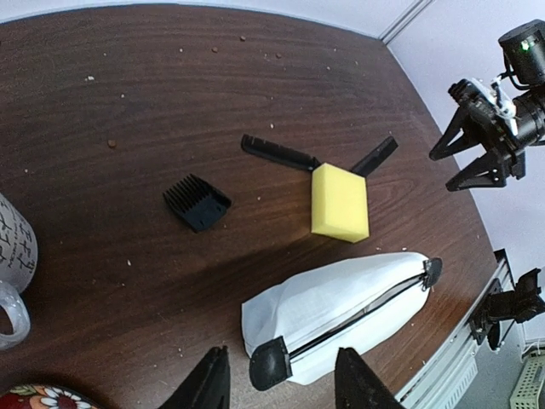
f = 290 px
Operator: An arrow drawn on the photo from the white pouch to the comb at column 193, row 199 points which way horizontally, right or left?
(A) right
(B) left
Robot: B
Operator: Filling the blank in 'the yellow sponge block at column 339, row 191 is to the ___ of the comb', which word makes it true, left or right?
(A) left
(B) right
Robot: B
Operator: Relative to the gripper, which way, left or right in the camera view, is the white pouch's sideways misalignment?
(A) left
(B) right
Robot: B
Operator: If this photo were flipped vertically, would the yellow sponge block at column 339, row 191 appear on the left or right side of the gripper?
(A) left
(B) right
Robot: B
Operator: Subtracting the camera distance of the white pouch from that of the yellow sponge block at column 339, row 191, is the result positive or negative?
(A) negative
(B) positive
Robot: B
